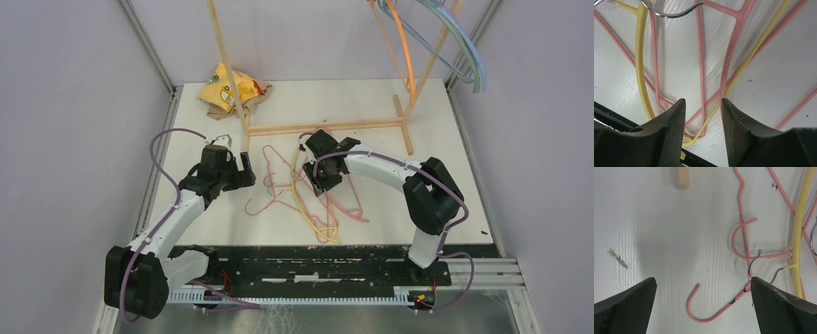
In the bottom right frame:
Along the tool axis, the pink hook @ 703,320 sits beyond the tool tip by 6 millimetres.
